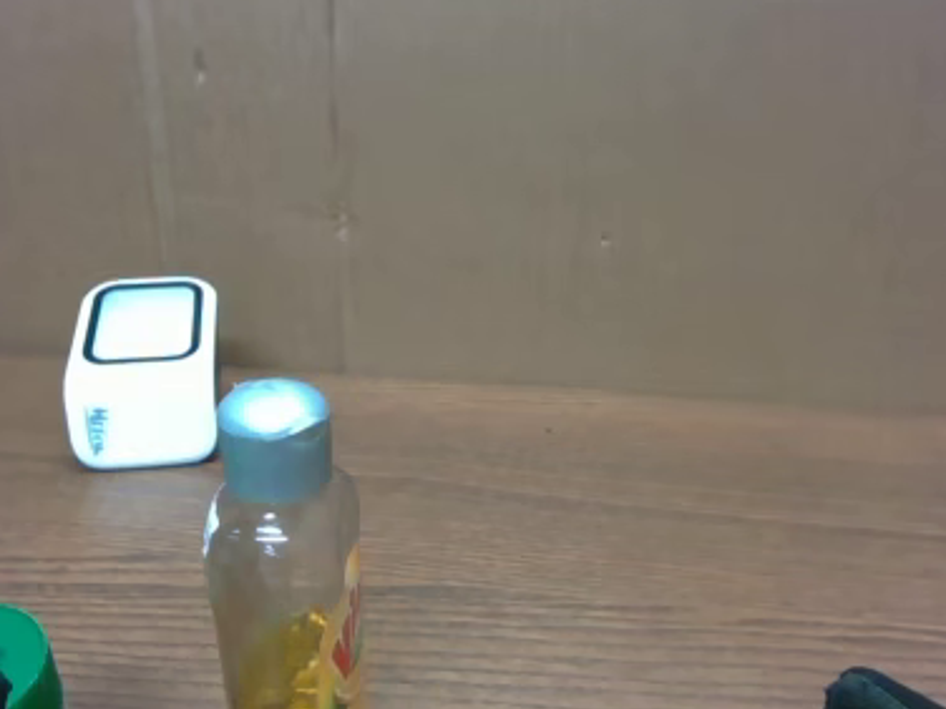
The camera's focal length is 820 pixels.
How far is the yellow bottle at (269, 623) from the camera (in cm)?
23.9
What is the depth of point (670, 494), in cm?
49.2
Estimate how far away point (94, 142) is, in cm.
61.6
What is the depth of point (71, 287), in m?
0.67
